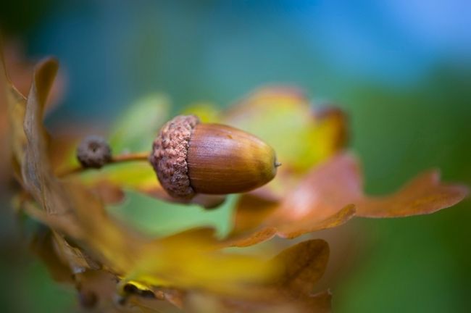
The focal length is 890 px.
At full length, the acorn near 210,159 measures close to 2.5 cm.
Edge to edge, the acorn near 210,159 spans 1.4 cm.
